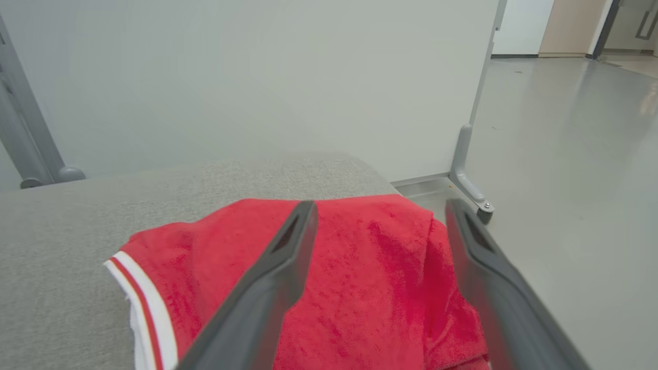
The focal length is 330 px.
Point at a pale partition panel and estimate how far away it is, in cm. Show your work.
Position in the image: (246, 48)
Edge pixels: (22, 64), (481, 64)
Size in pixels = 481 - 22 = 459 px
Physical size ≈ 97.0 cm
Distance from the camera = focal length × physical size / size in pixels = 330 × 97.0 / 459 = 69.7 cm
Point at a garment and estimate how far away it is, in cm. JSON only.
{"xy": [370, 290], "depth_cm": 19.2}
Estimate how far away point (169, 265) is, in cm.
20.9
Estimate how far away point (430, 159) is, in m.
1.017
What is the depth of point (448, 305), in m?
0.205
